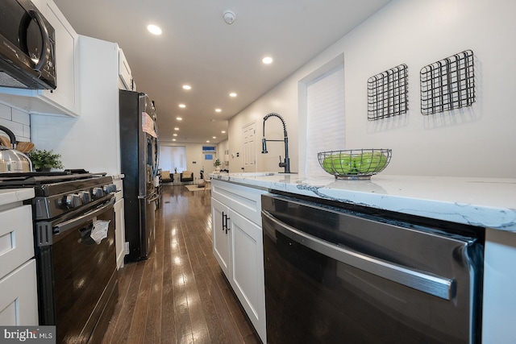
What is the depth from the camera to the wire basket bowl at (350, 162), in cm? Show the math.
Edges: (318, 161), (391, 158)
Actual size across the line of sight ≈ 31.1 cm
Size in pixels = √((391 − 318)² + (161 − 158)²) = 73 px
Focal length ≈ 200 px
Distance = focal length × actual size / size in pixels = 200 × 31.1 / 73 = 85.2 cm
